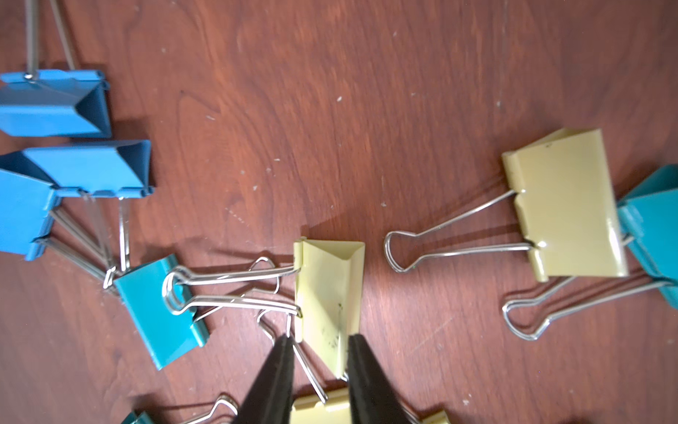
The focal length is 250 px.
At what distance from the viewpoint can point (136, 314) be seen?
119 mm

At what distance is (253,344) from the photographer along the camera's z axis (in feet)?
0.46

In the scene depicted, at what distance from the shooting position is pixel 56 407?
164 mm

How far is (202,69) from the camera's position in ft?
0.36

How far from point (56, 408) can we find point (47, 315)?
72 mm

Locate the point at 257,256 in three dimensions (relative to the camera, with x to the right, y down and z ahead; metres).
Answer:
(-0.043, 0.022, 0.127)

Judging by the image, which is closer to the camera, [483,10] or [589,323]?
[483,10]

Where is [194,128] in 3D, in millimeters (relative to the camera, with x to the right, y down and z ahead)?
(-70, -38, 116)

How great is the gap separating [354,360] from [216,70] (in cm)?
12.6

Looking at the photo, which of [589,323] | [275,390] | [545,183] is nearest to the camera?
[275,390]

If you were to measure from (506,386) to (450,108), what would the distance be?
13.0 centimetres

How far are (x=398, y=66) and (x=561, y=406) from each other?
17.2 centimetres

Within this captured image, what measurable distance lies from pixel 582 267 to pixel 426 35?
104 mm

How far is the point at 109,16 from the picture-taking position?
0.11 metres

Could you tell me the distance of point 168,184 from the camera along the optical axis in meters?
0.12

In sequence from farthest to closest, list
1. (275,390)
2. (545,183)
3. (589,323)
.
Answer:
(589,323) > (545,183) > (275,390)

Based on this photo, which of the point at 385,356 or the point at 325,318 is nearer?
the point at 325,318

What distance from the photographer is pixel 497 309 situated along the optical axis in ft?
0.40

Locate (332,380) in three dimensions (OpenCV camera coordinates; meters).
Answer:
(-0.004, 0.087, 0.139)

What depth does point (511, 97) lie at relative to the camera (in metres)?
0.10

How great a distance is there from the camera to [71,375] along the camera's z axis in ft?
0.51

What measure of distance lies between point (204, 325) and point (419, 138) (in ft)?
0.48

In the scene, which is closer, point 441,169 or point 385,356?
point 441,169
